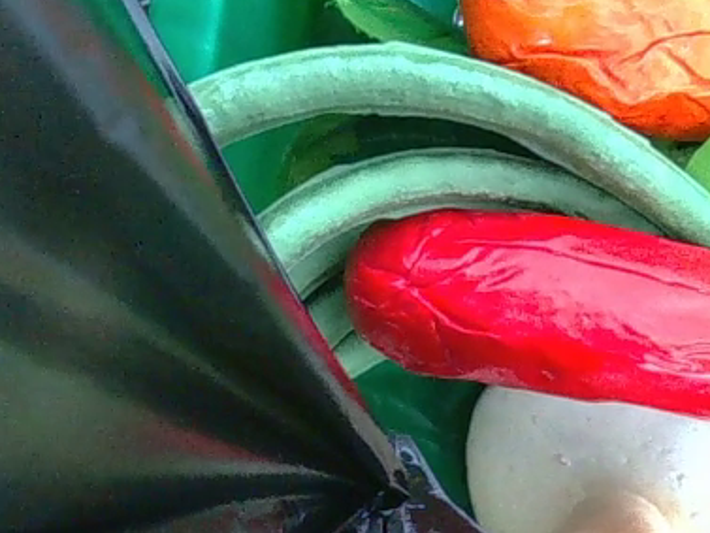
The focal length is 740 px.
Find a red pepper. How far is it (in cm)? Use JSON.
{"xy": [545, 304], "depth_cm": 12.2}
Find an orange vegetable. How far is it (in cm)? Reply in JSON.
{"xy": [678, 36], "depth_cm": 12.4}
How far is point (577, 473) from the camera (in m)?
0.143
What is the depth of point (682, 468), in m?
0.134
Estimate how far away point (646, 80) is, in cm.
12.6
